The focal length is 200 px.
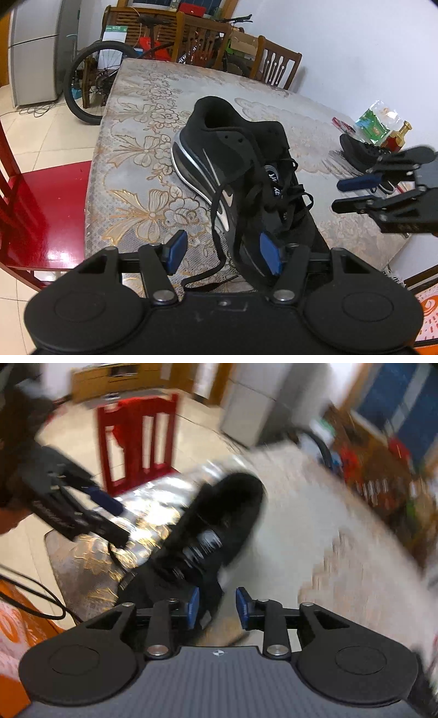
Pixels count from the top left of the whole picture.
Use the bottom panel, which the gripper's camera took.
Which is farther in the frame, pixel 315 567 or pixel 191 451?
pixel 191 451

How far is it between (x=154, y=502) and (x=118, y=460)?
1.52 meters

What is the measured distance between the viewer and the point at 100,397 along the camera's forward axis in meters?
2.36

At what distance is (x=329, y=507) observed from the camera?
49.0cm

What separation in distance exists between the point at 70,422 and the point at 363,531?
3.08 m

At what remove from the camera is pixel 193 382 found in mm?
2832

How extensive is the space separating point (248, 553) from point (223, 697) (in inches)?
11.68

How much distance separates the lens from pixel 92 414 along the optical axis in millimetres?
1985

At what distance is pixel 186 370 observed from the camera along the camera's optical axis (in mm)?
2748

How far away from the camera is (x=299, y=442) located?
1.65 meters

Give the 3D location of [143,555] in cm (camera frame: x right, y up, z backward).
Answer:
(-10.9, -2.1, -27.9)

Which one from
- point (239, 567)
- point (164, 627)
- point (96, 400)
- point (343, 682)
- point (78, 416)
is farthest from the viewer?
point (96, 400)

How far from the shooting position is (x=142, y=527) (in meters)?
0.31

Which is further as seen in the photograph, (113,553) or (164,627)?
(113,553)

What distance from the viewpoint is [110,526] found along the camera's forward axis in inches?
6.75

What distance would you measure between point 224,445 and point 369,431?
1605 millimetres

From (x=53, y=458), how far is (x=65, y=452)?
199.3 cm

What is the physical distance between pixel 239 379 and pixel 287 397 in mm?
520

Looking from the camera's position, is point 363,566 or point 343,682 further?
point 363,566

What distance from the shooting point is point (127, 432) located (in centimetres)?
61.3

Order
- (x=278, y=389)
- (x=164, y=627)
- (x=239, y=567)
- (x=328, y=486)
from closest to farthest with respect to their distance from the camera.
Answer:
(x=164, y=627) < (x=239, y=567) < (x=328, y=486) < (x=278, y=389)

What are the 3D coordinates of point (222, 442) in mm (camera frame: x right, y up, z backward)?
(31, 1093, -2068)

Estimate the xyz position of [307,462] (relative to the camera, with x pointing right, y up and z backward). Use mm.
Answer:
(301, 270, -617)
